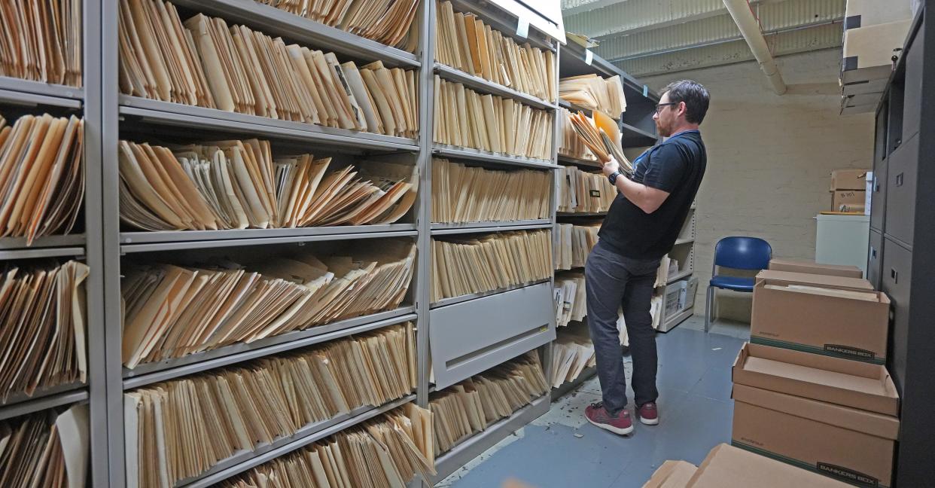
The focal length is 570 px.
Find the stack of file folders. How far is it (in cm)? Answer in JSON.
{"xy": [256, 187], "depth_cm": 144.6}
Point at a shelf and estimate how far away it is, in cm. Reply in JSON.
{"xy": [257, 126], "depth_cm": 142.8}
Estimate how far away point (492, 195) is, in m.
2.155
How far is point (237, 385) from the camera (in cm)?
143.8
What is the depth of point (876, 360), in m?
1.599
